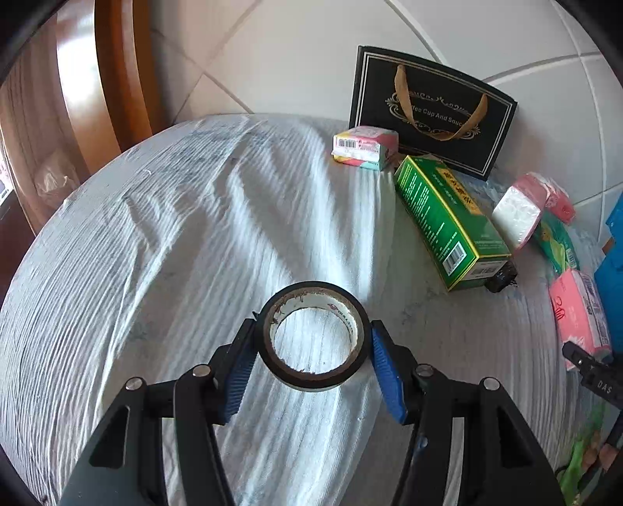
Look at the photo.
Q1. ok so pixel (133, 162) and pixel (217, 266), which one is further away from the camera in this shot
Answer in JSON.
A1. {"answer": "pixel (133, 162)"}

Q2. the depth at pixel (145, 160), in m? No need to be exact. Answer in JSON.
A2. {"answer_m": 0.34}

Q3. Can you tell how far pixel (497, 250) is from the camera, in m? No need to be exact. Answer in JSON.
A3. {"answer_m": 0.16}

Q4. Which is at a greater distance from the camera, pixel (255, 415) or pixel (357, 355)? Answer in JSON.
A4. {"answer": "pixel (255, 415)"}

